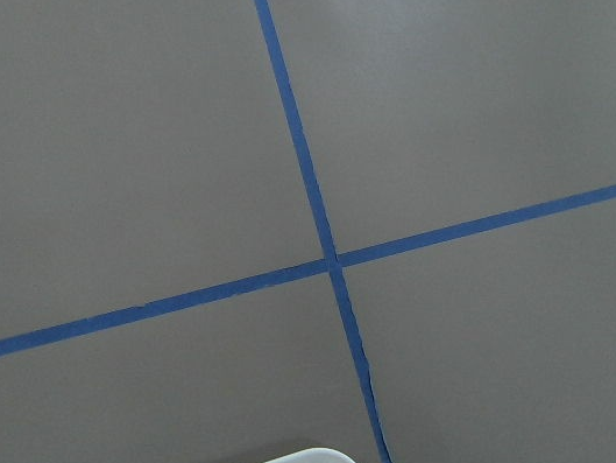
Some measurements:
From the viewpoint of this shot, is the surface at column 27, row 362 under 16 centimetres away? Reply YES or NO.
NO.
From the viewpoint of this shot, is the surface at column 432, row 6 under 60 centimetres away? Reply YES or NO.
YES.
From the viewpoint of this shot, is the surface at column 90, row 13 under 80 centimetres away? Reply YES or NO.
YES.
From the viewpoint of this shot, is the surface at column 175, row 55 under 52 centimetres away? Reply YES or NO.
YES.
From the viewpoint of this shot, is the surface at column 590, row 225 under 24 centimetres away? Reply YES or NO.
NO.
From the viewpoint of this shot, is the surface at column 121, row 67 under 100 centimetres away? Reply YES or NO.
YES.
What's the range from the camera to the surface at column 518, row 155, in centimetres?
42.2 centimetres.
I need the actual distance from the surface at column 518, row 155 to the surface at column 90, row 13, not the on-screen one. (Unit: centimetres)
34.3 centimetres.
